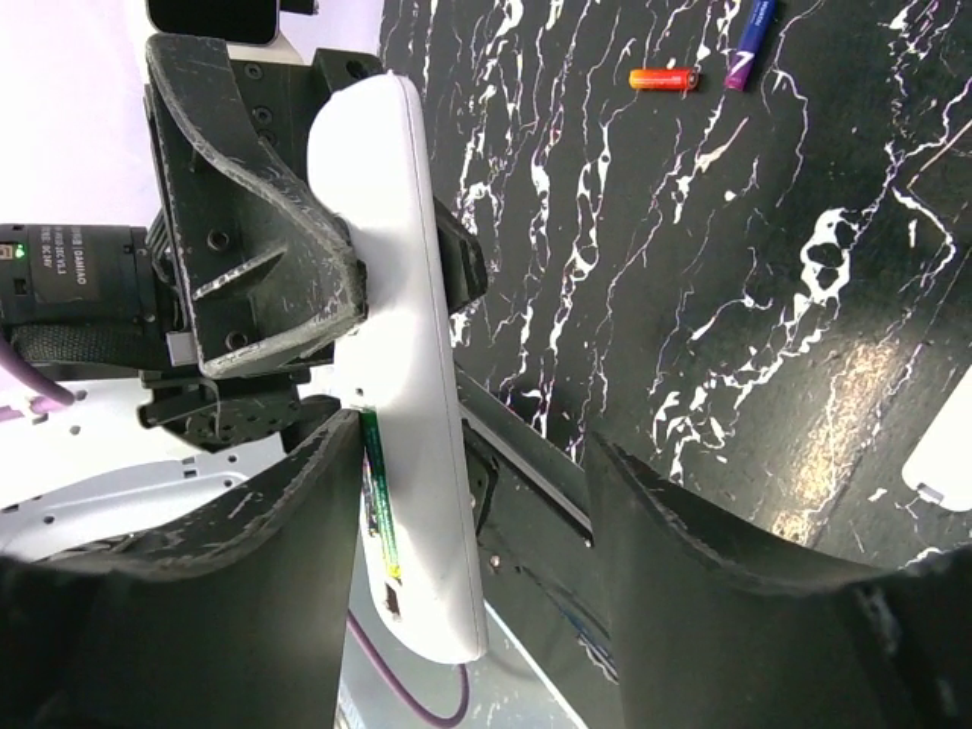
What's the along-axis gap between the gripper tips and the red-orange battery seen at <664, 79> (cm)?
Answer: 26.0 centimetres
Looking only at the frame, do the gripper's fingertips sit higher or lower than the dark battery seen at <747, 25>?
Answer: lower
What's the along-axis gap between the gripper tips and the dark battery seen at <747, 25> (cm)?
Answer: 24.1 centimetres
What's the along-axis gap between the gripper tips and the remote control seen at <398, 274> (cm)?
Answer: 1.8 centimetres
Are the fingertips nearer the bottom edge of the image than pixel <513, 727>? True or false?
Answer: false
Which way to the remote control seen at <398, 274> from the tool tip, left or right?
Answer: left
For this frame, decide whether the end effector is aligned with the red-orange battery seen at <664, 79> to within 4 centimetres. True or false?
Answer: false
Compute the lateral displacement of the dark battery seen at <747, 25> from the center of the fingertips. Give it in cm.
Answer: 13.1 centimetres to the right
